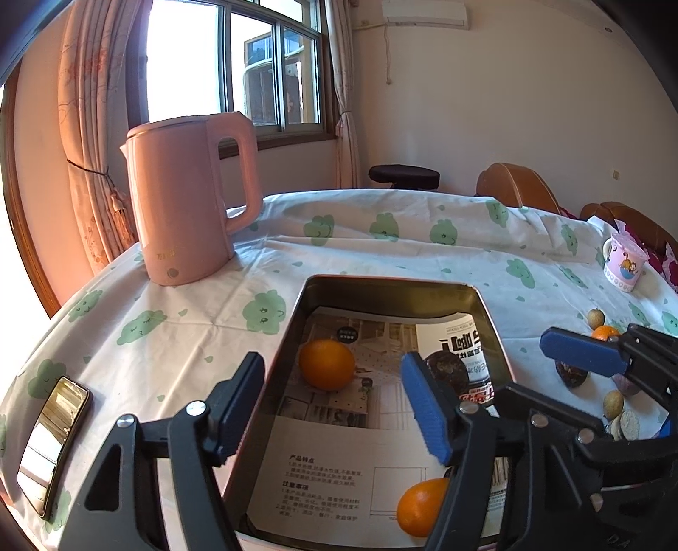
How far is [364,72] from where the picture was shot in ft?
6.384

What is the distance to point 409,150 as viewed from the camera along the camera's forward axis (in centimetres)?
223.2

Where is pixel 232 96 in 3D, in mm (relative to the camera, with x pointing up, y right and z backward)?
(983, -567, -1076)

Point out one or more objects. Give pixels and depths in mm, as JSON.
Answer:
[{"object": "orange", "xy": [326, 364], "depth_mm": 161}, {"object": "dark round fruit", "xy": [445, 367], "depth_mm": 159}, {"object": "pink kettle", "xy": [191, 203], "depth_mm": 273}, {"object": "metal tin", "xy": [484, 314], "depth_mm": 179}, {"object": "tablecloth", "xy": [424, 254], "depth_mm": 344}]

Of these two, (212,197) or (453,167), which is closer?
(212,197)

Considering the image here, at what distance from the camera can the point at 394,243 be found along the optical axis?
0.354 m

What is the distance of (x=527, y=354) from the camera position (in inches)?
7.36

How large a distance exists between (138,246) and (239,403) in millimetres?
435

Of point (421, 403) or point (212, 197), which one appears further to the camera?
point (212, 197)

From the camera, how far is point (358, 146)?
220.6 cm

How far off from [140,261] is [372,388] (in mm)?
372

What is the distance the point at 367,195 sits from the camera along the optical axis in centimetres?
40.1

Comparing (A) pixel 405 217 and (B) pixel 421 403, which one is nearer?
(B) pixel 421 403

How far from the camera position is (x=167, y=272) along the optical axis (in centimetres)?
28.5

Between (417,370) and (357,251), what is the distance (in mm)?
258

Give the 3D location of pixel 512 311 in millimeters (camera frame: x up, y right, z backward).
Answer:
(-37, 192, -239)

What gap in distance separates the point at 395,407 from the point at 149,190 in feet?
1.110

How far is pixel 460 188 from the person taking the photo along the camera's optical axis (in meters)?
2.224
